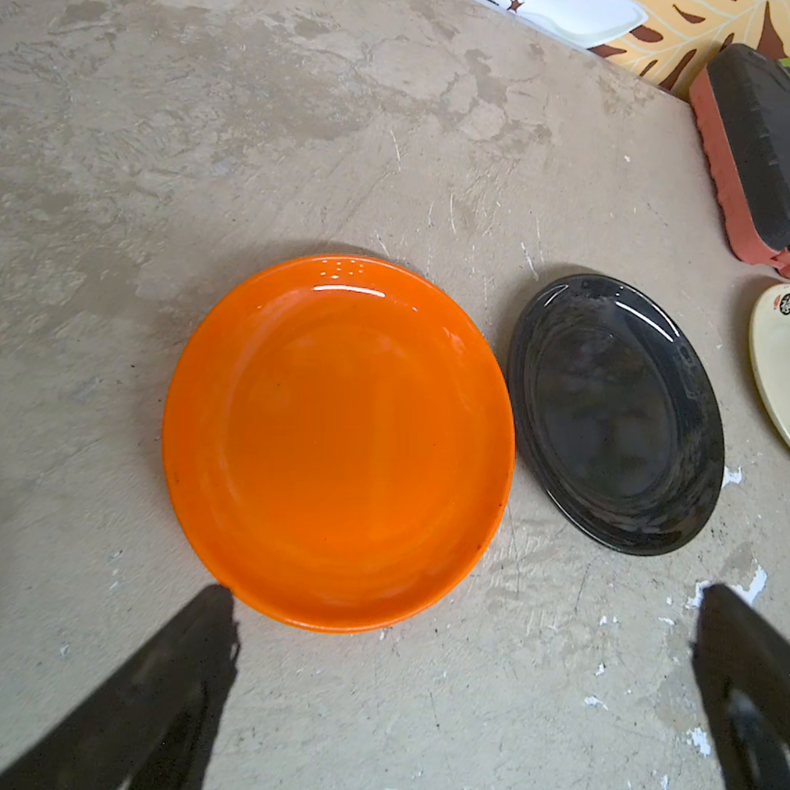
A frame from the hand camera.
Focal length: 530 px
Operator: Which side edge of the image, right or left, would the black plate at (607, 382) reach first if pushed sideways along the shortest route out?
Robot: right
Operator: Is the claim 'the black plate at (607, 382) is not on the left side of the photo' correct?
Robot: yes
